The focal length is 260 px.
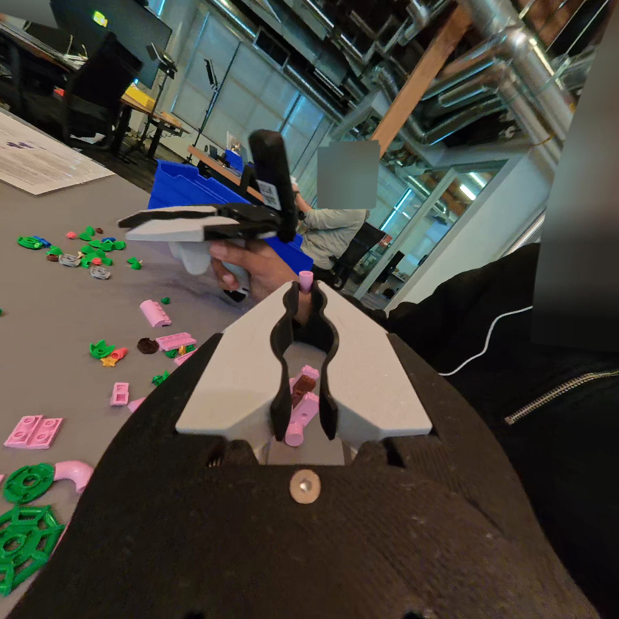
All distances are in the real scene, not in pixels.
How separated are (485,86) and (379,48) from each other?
1712mm

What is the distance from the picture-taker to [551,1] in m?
2.213

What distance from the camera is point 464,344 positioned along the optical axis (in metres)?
0.318

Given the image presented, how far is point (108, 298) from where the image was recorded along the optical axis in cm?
24.6

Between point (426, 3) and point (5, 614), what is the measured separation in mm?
3687

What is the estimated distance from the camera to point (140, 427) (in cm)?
6.4

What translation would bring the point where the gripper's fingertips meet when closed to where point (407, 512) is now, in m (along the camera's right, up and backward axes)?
(0.018, -0.051, 0.106)

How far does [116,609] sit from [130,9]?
6.870 metres

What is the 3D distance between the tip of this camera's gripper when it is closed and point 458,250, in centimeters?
334.3

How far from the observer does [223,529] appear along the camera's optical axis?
0.045 metres

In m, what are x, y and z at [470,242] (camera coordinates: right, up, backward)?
(1.815, 0.753, -2.921)

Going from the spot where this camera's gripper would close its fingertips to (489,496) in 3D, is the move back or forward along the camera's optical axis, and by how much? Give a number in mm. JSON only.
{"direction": "back", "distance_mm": 100}

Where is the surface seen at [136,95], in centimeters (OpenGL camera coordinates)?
(-205.8, 255.3, -309.5)

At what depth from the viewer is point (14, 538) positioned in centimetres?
10.4

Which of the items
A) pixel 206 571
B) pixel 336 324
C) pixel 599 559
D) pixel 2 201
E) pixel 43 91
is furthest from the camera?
pixel 43 91

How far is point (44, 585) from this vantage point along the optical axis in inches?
1.64

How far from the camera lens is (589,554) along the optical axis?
169 mm

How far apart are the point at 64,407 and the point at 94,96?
91.45 inches

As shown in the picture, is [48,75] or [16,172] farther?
[48,75]

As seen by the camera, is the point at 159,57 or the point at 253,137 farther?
the point at 159,57

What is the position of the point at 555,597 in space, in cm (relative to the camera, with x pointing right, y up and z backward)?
(3.8, -4.5, -4.1)

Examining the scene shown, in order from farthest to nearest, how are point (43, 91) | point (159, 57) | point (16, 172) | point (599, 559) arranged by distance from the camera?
point (159, 57)
point (43, 91)
point (16, 172)
point (599, 559)

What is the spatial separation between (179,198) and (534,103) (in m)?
2.940

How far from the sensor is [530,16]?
88.33 inches

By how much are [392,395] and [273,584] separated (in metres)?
0.048

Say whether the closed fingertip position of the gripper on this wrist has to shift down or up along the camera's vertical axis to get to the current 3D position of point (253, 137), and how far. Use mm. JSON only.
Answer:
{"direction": "up", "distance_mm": 166}

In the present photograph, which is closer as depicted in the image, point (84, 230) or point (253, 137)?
point (253, 137)
